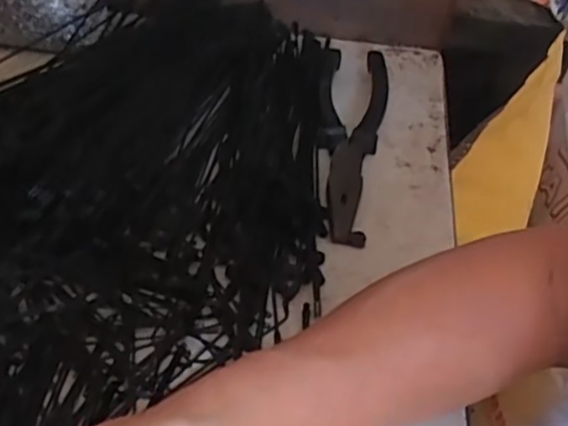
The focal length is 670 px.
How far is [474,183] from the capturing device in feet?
1.994

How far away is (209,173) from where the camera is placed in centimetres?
45.0

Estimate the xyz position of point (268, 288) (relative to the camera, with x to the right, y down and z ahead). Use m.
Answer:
(-0.009, 0.042, 0.386)

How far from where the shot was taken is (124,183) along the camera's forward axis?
0.419 metres

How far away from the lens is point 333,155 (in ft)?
1.509

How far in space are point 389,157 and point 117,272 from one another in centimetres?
20.0

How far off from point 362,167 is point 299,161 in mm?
44

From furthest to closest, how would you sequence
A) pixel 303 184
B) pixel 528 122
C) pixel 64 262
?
pixel 528 122 > pixel 303 184 > pixel 64 262

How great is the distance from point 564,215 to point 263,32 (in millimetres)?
469

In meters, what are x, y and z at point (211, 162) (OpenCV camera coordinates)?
(-0.049, -0.035, 0.457)

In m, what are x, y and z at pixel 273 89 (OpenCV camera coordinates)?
(-0.007, -0.093, 0.499)

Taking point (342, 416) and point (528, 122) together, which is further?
point (528, 122)

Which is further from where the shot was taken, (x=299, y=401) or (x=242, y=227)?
(x=242, y=227)

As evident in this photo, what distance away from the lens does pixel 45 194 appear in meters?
0.393

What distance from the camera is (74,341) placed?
35.9cm

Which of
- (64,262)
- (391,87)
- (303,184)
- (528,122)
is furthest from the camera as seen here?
(528,122)

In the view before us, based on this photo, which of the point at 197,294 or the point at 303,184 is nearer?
the point at 197,294

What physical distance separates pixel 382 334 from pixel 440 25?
354 mm

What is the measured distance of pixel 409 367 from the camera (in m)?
0.282

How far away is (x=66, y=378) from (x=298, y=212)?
0.534 ft

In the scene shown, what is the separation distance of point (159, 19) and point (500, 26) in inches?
13.66

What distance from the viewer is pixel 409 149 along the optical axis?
47.7 cm

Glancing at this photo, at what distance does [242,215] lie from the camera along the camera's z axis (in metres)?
0.419
